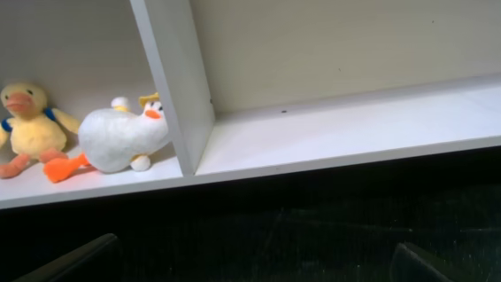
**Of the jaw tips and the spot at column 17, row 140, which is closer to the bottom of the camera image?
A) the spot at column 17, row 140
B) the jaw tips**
B) the jaw tips

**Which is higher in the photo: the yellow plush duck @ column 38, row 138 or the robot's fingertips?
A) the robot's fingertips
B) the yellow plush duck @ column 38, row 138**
B) the yellow plush duck @ column 38, row 138

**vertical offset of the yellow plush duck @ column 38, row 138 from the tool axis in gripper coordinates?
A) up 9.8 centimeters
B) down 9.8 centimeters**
B) down 9.8 centimeters

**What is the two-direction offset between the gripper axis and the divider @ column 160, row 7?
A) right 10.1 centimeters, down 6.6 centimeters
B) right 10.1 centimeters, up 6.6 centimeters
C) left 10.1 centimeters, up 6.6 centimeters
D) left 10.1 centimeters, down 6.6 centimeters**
C) left 10.1 centimeters, up 6.6 centimeters

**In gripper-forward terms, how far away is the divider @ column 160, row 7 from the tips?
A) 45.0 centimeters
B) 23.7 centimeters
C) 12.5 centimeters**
B) 23.7 centimeters

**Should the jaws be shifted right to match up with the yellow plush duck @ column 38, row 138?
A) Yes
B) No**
B) No

